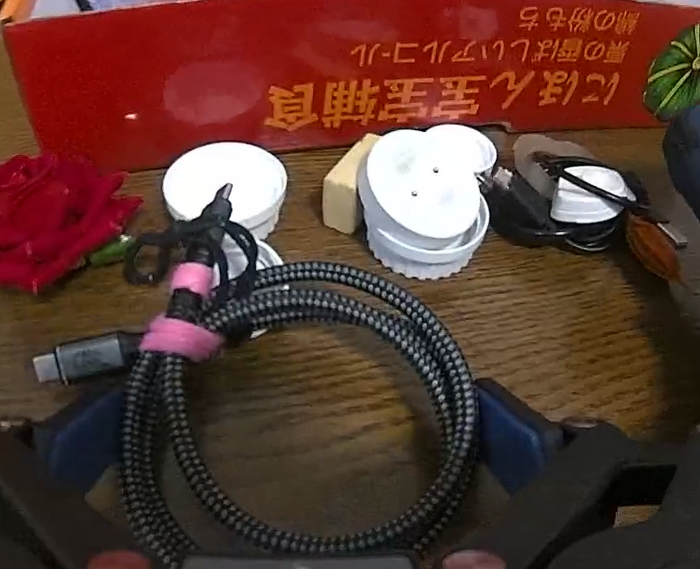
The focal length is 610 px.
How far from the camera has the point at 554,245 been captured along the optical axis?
210 millimetres

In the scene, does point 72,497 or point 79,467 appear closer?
point 72,497

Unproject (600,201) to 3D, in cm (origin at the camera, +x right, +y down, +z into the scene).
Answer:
(8.7, -2.7, 19.4)

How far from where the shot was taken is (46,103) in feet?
0.61

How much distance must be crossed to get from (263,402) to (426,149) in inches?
3.82

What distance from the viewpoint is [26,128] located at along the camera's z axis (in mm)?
238

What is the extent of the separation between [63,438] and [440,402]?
0.286ft

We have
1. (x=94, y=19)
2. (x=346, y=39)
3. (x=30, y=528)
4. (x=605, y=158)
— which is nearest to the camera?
(x=30, y=528)

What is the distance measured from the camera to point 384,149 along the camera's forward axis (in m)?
0.19

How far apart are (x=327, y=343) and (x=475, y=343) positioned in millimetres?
45

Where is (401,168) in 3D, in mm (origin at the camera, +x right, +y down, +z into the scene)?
(17, -37, 190)

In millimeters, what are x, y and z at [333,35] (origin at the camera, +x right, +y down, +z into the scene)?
(-5, -84, 192)

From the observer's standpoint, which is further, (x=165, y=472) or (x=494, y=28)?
(x=494, y=28)

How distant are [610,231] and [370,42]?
10.9cm

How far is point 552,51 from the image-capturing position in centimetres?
21.8

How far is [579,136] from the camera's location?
0.26m

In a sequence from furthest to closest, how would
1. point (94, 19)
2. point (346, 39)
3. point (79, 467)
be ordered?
point (346, 39), point (94, 19), point (79, 467)

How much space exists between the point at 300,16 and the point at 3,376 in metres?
0.15

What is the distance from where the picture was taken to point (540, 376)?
17.8 cm

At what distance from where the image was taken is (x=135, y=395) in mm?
136

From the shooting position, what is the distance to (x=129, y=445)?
0.13 metres

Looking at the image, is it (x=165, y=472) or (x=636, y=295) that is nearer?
(x=165, y=472)

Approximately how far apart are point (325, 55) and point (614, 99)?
13.9 centimetres
